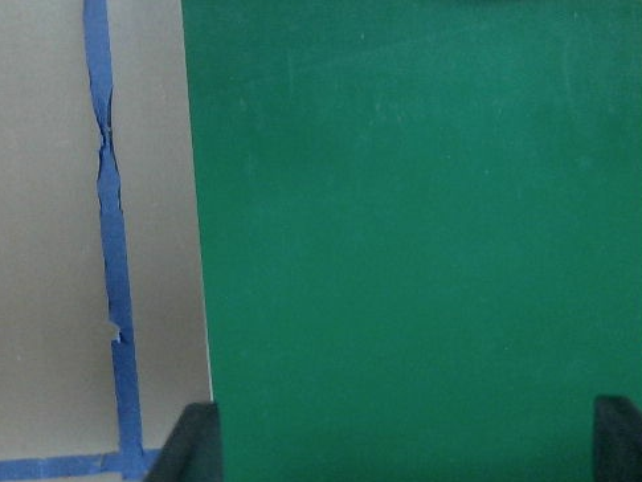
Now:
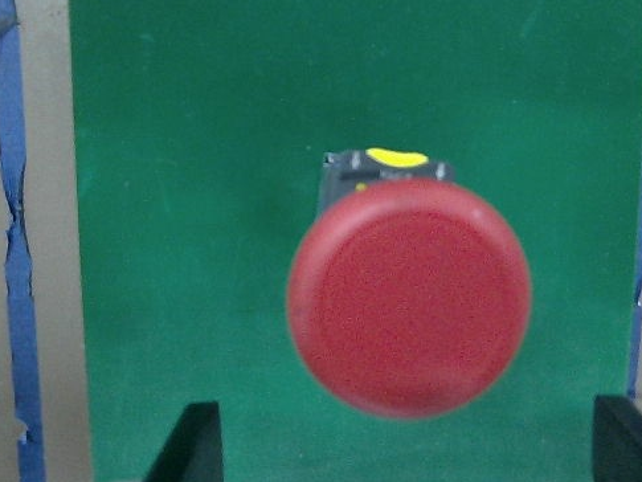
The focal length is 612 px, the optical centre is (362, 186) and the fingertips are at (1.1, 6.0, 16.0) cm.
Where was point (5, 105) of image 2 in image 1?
[94, 40]
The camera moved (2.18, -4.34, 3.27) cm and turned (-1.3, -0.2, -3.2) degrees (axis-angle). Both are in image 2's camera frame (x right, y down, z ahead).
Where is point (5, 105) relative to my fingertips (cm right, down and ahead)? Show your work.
In image 1: (94, 40)
Lens distortion: small
Without the rotation = (94, 40) rotated by (1.3, 0.2, 3.2) degrees = (104, 11)
Shift in x = 104 - 5 = 99 px
Pixels from centre = 104 - 362 = -258 px
Depth = (focal length × move right - pixels from centre × move ahead) / shift = (612 × 2.18 - (-258) × 3.27) / 99 = (1334.16 - (-843.66)) / 99 = 2177.82 / 99 = 22.0 cm
Right of the camera = (x - centre x) × depth / focal length = (5 - 362) × 22.0 / 612 = -12.8 cm
Down from the camera = (y - centre y) × depth / focal length = (105 - 186) × 22.0 / 612 = -2.9 cm
Offset = (right, down, depth) - fingertips = (-12.8, -2.9, 22.0) - (1.1, 6.0, 16.0) = (-13.9, -8.9, 6.0) cm
If I closed now, would that point be between the fingertips? no
